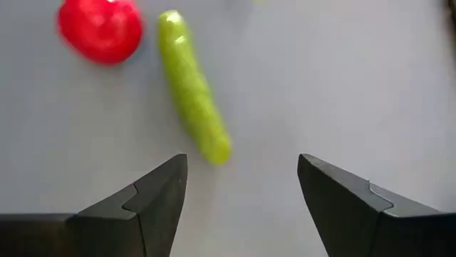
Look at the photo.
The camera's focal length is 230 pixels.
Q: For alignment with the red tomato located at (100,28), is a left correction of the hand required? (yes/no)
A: Yes
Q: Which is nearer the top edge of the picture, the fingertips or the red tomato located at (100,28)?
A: The red tomato located at (100,28) is closer to the top edge than the fingertips.
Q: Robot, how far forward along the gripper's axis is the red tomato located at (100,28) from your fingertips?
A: The axial distance from the jaws to the red tomato located at (100,28) is 4.4 in.
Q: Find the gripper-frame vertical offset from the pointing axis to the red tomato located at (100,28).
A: The gripper's vertical error to the red tomato located at (100,28), expressed in its own frame, is 2.6 in up.
